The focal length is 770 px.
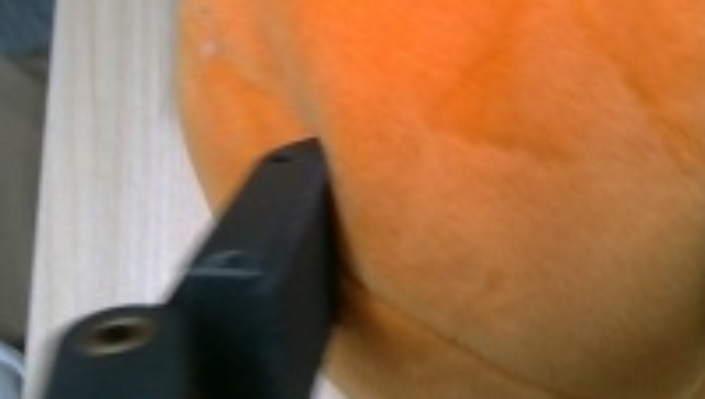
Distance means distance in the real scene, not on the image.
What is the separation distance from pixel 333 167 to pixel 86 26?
0.578 feet

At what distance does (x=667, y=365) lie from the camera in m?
0.087

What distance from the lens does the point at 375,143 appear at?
8.6 cm

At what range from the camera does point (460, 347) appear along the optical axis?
88 mm

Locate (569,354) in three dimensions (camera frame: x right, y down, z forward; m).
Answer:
(0.024, 0.017, 0.085)

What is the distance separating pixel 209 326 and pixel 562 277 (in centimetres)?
3.7

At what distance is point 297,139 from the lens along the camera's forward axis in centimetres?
10.0

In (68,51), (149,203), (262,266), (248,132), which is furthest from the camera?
(68,51)

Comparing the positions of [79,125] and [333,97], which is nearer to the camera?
[333,97]

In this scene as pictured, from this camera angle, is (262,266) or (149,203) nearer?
(262,266)

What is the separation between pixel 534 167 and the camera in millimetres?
82

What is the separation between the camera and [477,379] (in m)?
0.089

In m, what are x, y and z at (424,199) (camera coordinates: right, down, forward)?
(0.008, 0.000, 0.084)

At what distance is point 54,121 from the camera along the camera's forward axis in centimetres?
22.5

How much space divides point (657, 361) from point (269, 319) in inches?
1.79

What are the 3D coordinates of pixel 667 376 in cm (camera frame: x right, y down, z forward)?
(3.7, 2.1, 8.8)

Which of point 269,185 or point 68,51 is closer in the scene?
point 269,185

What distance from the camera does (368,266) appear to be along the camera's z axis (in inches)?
3.51

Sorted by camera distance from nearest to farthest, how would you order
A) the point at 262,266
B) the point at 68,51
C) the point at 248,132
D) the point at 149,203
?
the point at 262,266
the point at 248,132
the point at 149,203
the point at 68,51

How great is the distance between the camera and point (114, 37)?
0.238 metres

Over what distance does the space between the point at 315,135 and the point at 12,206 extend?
23.9 centimetres

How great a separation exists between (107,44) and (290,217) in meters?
0.176
